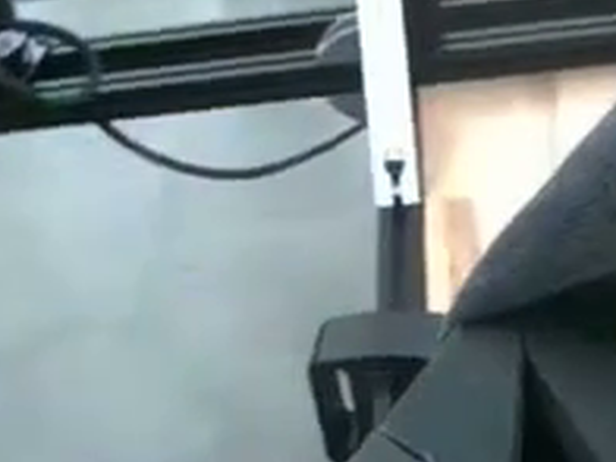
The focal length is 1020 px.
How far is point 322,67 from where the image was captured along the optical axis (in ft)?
1.80

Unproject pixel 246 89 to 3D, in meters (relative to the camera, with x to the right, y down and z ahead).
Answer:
(-0.032, -0.079, 0.568)

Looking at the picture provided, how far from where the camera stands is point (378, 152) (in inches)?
18.78

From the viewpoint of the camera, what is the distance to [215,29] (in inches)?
24.11

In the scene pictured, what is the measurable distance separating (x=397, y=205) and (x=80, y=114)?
0.696ft

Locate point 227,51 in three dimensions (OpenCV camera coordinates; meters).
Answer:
(-0.046, -0.106, 0.604)

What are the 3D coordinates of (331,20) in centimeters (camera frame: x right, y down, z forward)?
(1.5, -12.3, 58.9)

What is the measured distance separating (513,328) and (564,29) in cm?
48.0

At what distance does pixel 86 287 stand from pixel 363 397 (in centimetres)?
156.5

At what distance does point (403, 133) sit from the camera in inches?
18.75

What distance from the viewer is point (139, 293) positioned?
184.8 cm

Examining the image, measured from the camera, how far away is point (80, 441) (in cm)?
158.5

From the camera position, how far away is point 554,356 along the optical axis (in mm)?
90

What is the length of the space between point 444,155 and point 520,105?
0.187 feet

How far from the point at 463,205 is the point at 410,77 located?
82 mm

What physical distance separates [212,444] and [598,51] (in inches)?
43.80

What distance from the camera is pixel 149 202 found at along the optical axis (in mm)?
2076

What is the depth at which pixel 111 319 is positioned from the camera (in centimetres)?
180.6
